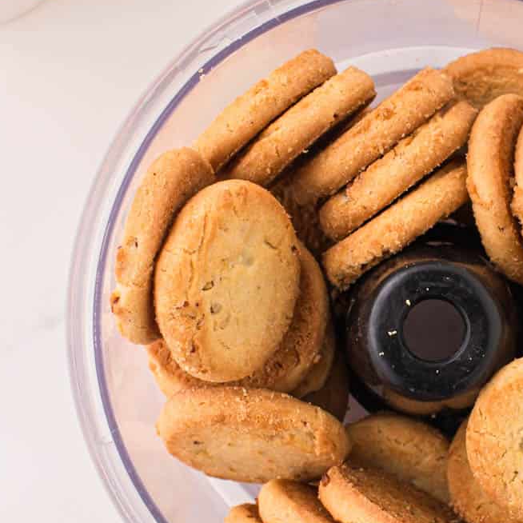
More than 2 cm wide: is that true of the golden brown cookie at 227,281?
Yes
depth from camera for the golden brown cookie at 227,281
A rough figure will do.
53 cm
